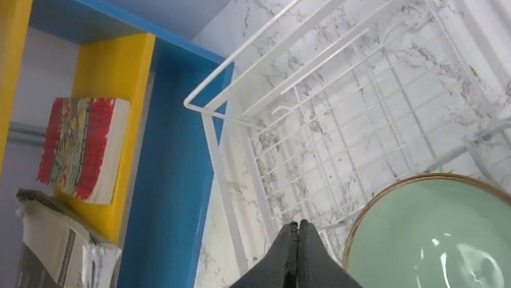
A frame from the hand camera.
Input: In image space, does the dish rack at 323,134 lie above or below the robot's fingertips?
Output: above
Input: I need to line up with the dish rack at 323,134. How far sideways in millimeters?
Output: right 26 millimeters
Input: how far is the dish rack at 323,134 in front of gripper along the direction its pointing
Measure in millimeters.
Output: about 270 millimeters
